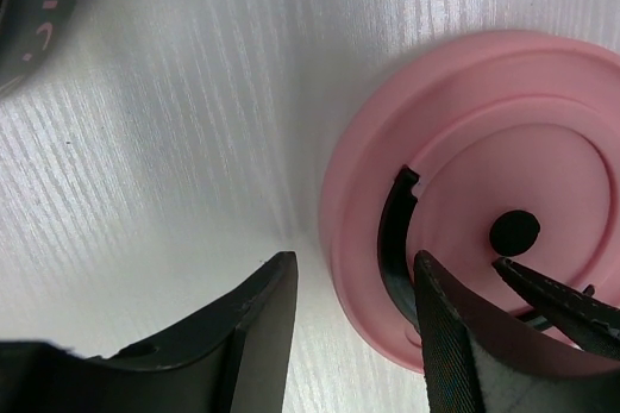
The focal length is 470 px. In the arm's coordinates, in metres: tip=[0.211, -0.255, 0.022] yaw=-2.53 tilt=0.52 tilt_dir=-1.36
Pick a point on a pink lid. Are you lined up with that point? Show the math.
Pink lid: pixel (545, 125)
Going straight down, the gripper lands at: (351, 256)
Offset right in the picture: about 0.059 m
Offset up in the picture: about 0.041 m
Picture right, in the arm's axes = (cos(yaw), sin(yaw)) = (cos(-2.53), sin(-2.53)) = (-0.819, -0.574)
Picture up, in the arm's axes = (-sin(yaw), cos(yaw)) = (0.574, -0.819)
Move = offset right * picture right + offset up * picture up = 0.059 * (-0.819, -0.574) + 0.041 * (0.574, -0.819) = (-0.025, -0.067) m
Goal = tip + move = (0.211, -0.255) + (-0.025, -0.067) = (0.186, -0.322) m
Length of the move = sqrt((-0.025)^2 + (-0.067)^2) = 0.072 m
Lined up (within 0.02 m)? 0.072 >= 0.02, so no
